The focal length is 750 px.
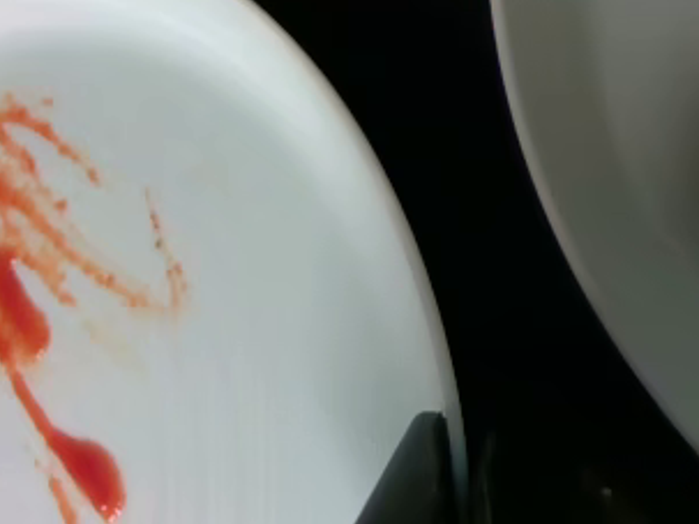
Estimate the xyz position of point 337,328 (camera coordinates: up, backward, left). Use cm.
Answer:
(-0.9, -11.0, 0.1)

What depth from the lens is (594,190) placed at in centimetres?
9.5

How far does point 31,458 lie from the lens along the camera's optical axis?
0.136m

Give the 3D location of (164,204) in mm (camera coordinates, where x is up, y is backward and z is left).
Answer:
(9, -124, 29)

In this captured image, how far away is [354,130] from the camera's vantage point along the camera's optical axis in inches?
4.08

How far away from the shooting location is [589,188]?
0.095m

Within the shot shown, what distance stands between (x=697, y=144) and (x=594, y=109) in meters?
0.015

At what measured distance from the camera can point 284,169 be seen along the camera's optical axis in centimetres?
11.3

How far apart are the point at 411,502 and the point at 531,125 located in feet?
0.161

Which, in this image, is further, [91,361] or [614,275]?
[91,361]

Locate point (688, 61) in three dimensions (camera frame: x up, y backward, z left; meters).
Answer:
(0.027, -0.092, -0.045)

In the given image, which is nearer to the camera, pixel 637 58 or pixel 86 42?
pixel 637 58

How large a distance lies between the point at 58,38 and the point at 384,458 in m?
0.088

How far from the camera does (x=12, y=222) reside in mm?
138

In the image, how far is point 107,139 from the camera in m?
0.128

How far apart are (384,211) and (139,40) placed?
0.175ft

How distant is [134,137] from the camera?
0.126 meters

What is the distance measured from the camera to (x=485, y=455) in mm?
80

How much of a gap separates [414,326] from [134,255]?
2.03 inches

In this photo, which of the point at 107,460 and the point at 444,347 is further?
the point at 107,460
